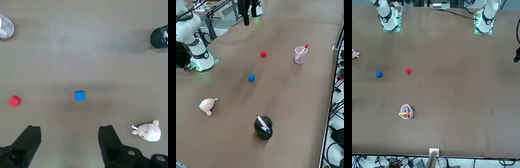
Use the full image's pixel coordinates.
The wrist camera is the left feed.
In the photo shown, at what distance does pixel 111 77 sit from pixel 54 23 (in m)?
0.32

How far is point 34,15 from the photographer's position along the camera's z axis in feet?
1.75

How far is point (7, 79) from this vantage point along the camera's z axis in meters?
0.58

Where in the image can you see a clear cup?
(5,28)

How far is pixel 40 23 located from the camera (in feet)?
1.77

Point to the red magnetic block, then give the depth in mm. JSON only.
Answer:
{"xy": [14, 101], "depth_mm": 558}

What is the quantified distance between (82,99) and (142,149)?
392mm

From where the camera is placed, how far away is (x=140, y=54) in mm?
573

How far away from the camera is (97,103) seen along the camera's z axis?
0.61m

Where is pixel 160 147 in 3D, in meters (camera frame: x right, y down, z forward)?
(0.368, 0.306, 0.655)

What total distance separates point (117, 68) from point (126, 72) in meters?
0.04

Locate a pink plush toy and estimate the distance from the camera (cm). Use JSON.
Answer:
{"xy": [146, 131], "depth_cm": 57.5}

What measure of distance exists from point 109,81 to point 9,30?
0.45 m

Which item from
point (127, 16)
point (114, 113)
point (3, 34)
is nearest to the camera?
point (3, 34)

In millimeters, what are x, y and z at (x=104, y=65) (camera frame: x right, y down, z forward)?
(85, -79, 578)

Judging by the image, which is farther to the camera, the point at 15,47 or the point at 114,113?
the point at 114,113

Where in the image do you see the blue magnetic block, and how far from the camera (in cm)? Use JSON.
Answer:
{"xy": [79, 95], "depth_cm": 56.6}

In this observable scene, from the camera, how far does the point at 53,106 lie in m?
0.60

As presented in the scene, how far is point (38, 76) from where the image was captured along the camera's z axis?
1.896 feet

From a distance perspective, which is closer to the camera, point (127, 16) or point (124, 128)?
point (127, 16)

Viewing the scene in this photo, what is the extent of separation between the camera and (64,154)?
0.65 m
